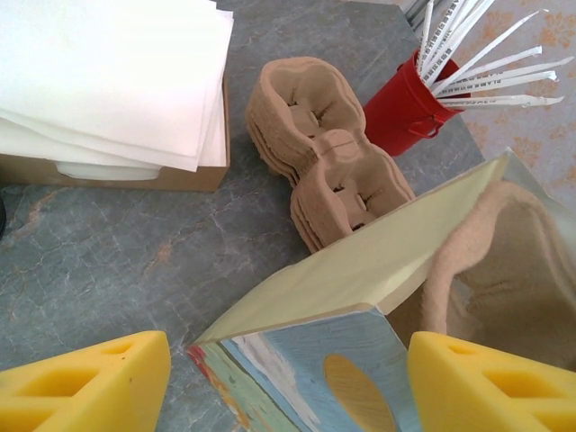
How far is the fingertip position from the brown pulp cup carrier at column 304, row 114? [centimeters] About 33.5 centimeters from the brown pulp cup carrier at column 304, row 114.
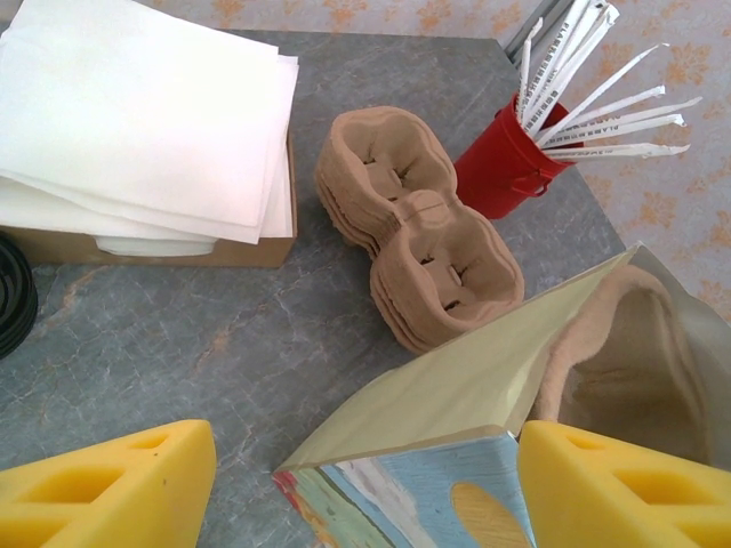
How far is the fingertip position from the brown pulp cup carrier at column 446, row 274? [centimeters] About 31.6 centimeters from the brown pulp cup carrier at column 446, row 274.
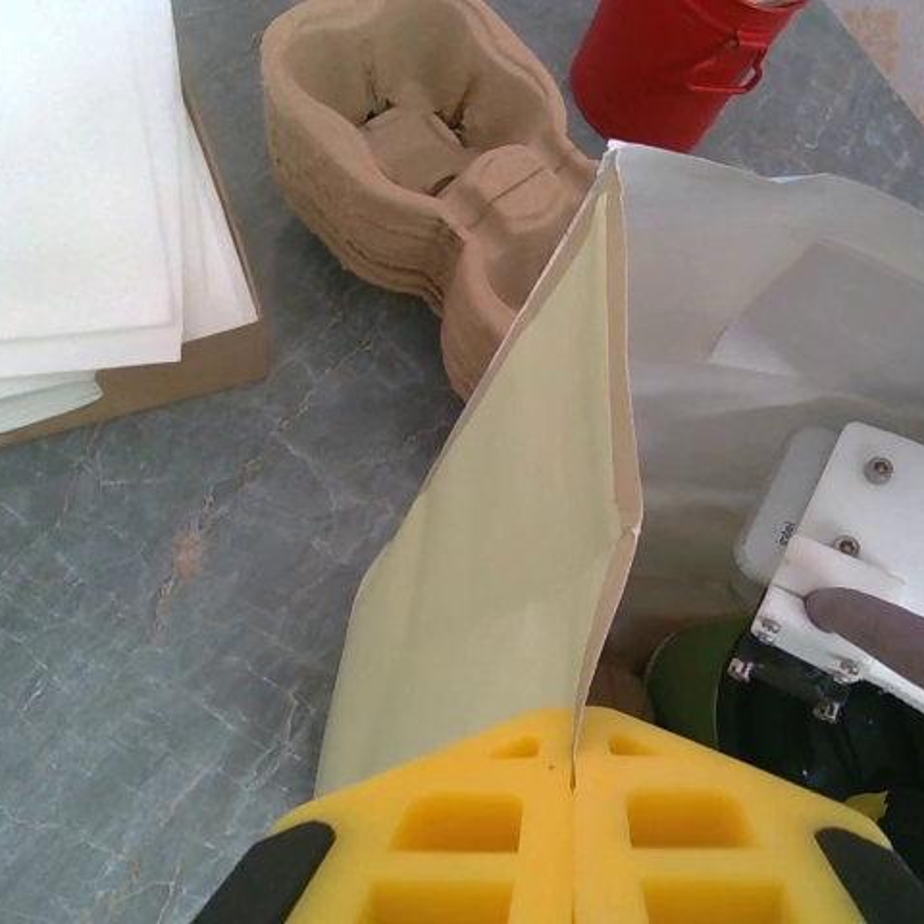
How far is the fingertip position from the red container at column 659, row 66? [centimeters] About 38.6 centimeters from the red container at column 659, row 66.
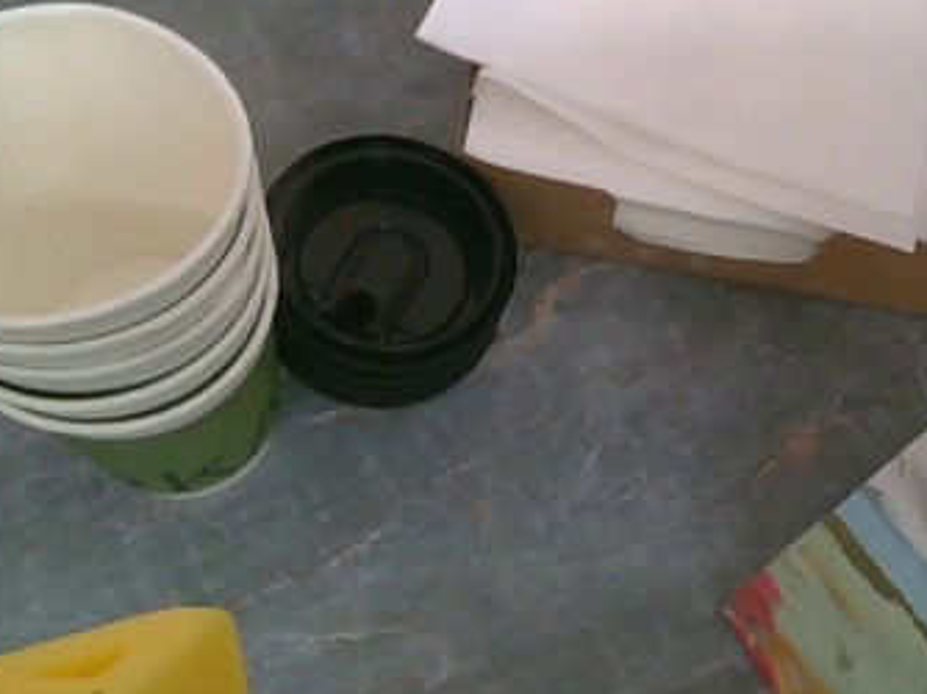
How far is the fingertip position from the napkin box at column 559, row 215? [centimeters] About 33.2 centimeters from the napkin box at column 559, row 215.
